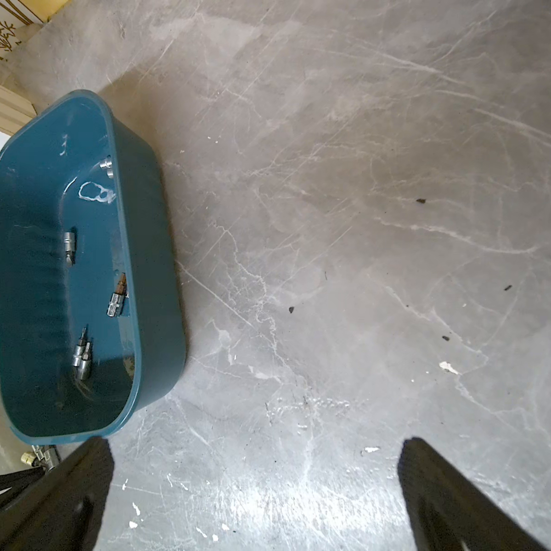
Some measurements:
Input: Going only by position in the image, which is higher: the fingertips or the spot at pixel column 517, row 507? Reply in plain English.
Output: The fingertips are higher in the image.
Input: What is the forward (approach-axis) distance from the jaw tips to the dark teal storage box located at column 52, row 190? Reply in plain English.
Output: Approx. 10 inches.
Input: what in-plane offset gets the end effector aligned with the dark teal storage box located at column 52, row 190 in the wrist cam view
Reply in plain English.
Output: Go 8 inches to the left and 1 inch up.
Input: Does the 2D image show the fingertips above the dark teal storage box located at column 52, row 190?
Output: No.
